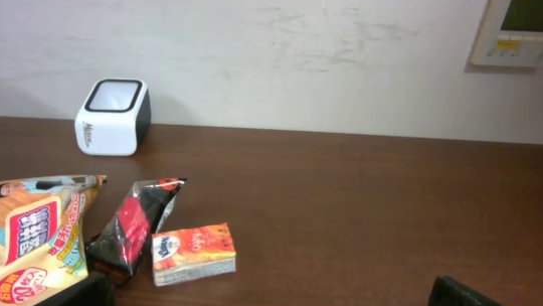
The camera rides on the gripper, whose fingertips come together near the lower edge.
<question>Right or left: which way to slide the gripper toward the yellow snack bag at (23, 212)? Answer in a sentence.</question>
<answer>Measured against the claw, the yellow snack bag at (23, 212) lies left.</answer>
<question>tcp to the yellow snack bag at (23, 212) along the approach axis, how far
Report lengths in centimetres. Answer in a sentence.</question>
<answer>For the fingertips to be even with the yellow snack bag at (23, 212), the arm must advance 19.0 cm.</answer>
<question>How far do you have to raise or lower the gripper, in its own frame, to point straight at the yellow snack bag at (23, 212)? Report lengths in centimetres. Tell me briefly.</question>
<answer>It's 9.2 cm down.</answer>
